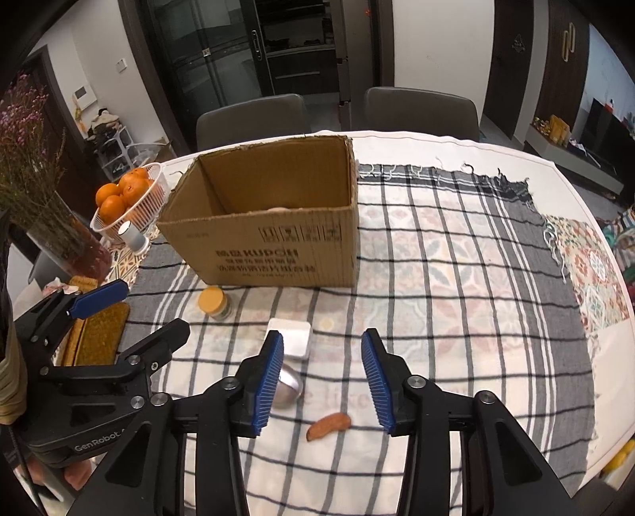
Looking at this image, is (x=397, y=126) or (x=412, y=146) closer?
(x=412, y=146)

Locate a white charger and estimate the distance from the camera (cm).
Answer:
[294, 337], 28.2 cm

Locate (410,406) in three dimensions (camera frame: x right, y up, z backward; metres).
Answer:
(0.029, -0.043, -0.067)

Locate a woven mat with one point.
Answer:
(99, 334)

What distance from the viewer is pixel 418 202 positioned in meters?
0.410

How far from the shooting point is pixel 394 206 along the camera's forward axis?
1.344 ft

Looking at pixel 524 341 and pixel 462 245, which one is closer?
pixel 524 341

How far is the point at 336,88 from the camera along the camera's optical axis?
2527mm

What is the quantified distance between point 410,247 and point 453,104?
0.557 meters

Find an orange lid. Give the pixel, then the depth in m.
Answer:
(214, 304), 0.300 m

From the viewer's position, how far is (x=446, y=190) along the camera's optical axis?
42.4 centimetres

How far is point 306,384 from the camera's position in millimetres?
272

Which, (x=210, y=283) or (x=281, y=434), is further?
(x=210, y=283)

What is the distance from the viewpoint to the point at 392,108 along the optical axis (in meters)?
0.564

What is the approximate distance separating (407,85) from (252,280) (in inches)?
54.38

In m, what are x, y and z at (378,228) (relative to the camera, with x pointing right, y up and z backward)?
(0.093, 0.072, -0.385)

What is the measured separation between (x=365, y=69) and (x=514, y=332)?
161.1 centimetres

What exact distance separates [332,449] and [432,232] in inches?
13.67

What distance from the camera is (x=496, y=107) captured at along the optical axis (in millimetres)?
1992

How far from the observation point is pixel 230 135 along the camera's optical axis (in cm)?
62.6
